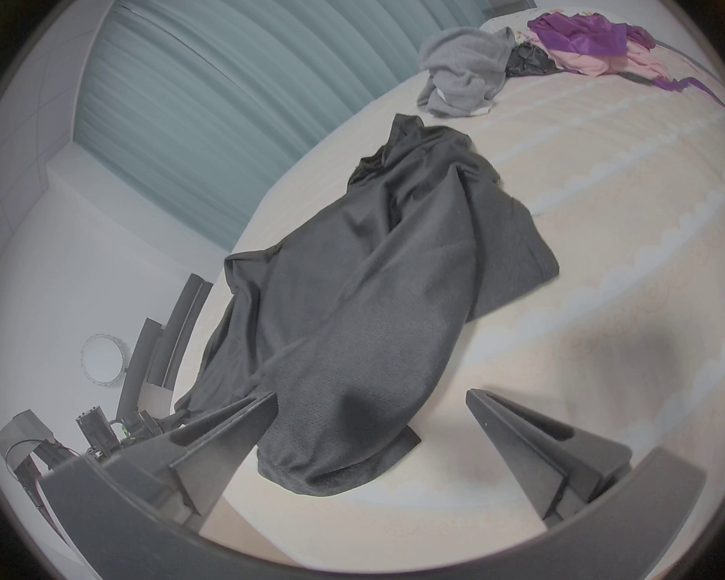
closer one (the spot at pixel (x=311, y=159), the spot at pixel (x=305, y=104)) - the spot at pixel (x=311, y=159)
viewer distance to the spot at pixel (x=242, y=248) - 738 millimetres
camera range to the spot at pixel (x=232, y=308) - 395 millimetres
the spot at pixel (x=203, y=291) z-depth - 1929 millimetres
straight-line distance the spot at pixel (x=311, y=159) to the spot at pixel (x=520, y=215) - 922 millimetres
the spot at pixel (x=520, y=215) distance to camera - 116 millimetres
